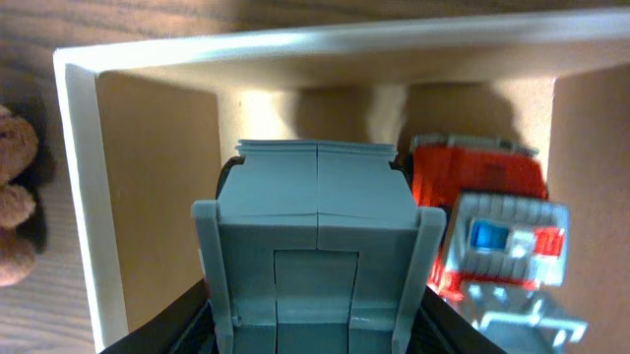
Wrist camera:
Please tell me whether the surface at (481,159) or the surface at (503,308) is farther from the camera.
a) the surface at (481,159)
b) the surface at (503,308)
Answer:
a
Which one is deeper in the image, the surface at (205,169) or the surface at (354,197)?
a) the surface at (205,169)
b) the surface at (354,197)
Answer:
a
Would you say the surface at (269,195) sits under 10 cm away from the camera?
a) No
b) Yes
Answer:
b
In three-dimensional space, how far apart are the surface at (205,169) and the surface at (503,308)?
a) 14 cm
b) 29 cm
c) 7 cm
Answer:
a
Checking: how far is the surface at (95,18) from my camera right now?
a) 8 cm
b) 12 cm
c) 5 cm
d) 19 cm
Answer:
d
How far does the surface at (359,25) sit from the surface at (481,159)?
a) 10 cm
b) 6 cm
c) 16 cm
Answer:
a
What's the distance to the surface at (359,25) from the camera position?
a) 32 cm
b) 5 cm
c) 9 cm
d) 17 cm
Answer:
d
